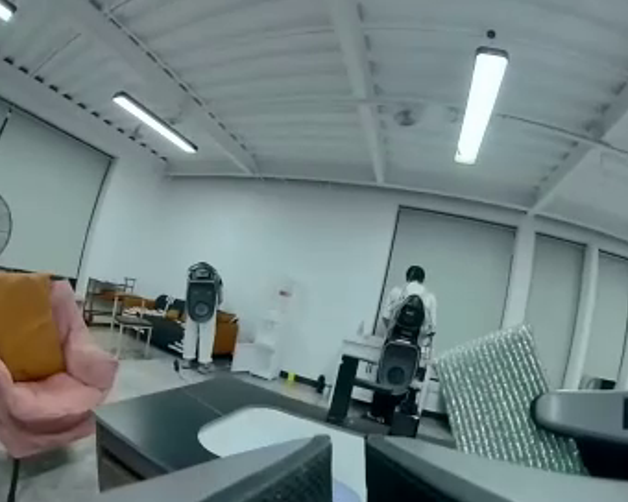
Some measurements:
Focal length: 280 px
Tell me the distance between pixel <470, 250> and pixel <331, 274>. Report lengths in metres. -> roughly 1.763 m
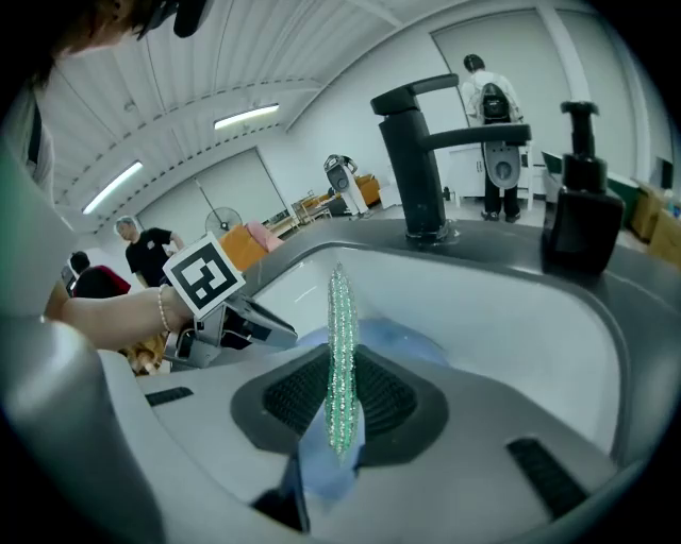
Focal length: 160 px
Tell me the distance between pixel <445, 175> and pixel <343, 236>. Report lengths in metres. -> roughly 2.624 m
